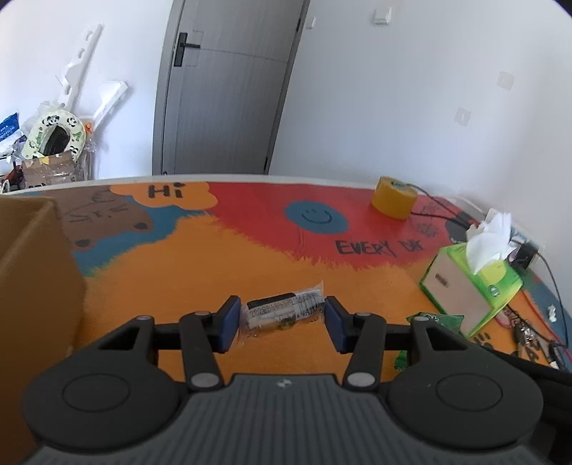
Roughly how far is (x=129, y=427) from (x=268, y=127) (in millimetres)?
1942

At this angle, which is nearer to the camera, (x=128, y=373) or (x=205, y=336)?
(x=128, y=373)

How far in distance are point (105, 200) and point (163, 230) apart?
117mm

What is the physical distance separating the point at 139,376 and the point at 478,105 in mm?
896

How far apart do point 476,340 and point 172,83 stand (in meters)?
1.794

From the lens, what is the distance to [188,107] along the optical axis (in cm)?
148.5

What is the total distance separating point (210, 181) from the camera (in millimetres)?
400

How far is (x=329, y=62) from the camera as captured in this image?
1.187m

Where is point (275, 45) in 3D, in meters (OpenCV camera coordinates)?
(-0.057, -1.276, 1.423)

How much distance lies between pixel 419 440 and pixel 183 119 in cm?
182.0

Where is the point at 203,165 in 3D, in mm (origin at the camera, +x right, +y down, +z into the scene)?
(-562, -518, 1775)

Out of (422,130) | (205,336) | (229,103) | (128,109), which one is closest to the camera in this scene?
(205,336)

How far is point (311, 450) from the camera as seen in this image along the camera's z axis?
0.038 meters

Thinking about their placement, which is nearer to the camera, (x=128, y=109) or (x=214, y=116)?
(x=128, y=109)

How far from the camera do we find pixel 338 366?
188mm

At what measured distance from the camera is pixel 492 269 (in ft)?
0.764

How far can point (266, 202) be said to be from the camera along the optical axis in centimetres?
37.9

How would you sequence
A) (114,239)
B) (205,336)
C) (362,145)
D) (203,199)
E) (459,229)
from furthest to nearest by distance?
1. (362,145)
2. (459,229)
3. (203,199)
4. (114,239)
5. (205,336)

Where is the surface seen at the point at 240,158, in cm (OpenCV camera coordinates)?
(-31.6, -58.1, 185.6)

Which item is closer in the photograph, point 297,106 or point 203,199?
point 203,199

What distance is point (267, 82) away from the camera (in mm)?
1578

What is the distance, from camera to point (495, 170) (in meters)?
0.549

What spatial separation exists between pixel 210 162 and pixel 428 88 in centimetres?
148.0
